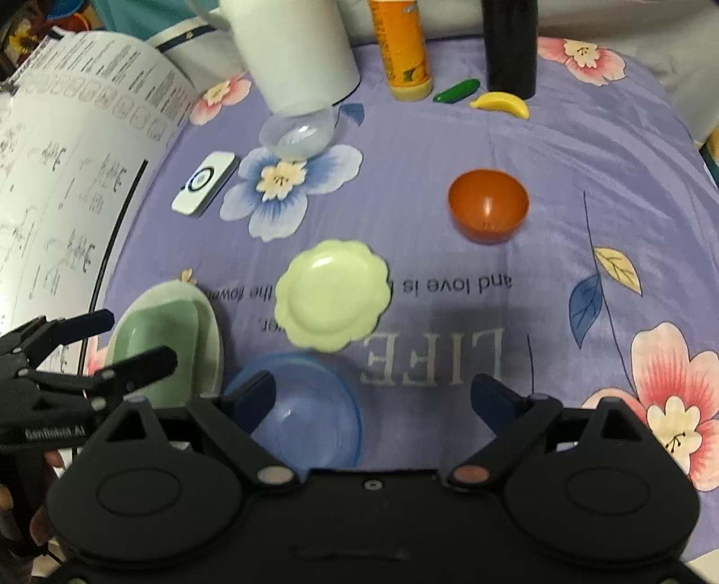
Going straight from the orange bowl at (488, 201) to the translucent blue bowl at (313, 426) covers 227 mm.
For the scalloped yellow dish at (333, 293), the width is 100 mm.
